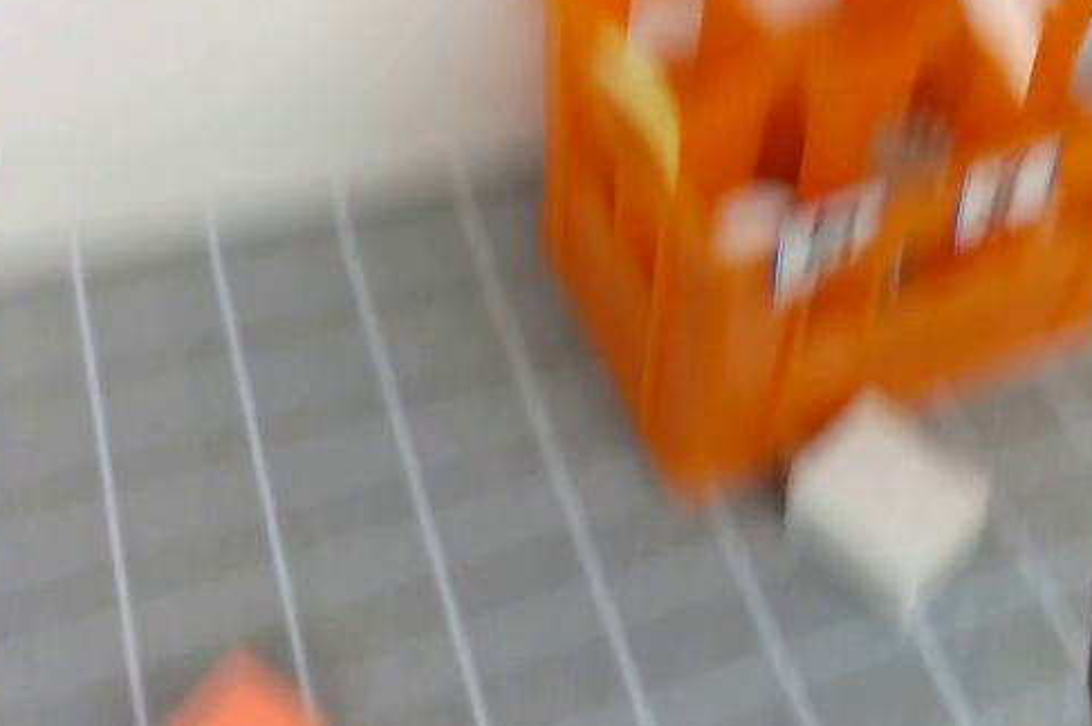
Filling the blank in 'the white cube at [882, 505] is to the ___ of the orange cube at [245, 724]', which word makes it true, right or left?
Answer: right
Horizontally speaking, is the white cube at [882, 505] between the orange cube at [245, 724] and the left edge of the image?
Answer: no
